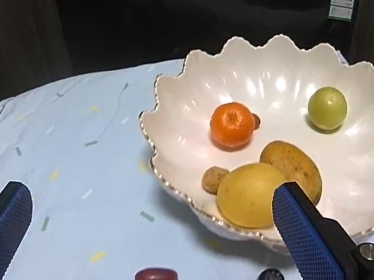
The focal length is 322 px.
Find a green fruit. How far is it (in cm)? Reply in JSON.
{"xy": [326, 108], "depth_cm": 31.5}
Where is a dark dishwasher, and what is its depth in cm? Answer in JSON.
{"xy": [209, 3], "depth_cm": 54.8}
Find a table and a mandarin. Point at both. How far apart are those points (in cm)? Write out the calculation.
Table: pixel (72, 159), depth ≈ 34.8 cm
Mandarin: pixel (230, 126), depth ≈ 31.7 cm
Difference across the image ≈ 17.3 cm
Depth difference = 34.8 − 31.7 = 3.1 cm
Total distance = √(difference across the image² + depth difference²) = √(17.3² + 3.1²) = 17.6 cm
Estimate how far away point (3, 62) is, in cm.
59.4
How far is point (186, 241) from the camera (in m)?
0.261
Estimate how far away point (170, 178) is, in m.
0.258
